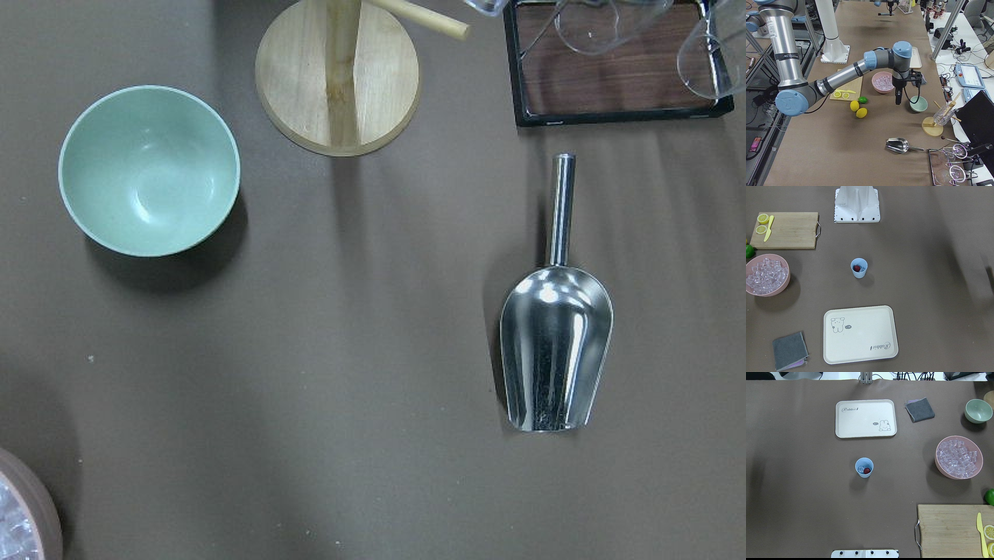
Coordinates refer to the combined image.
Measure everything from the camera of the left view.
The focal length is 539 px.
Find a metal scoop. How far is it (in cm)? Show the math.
Position in the image: (555, 345)
Edge pixels: (516, 285), (612, 309)
Span in pixels = sqrt((612 - 516)**2 + (309 - 285)**2) = 99 px
Actual span ~ 8.4 cm
Depth = focal length * actual span / span in pixels = 539 * 8.4 / 99 = 45.7 cm
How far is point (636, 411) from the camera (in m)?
0.487
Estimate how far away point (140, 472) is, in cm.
43.9
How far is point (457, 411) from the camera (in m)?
0.471
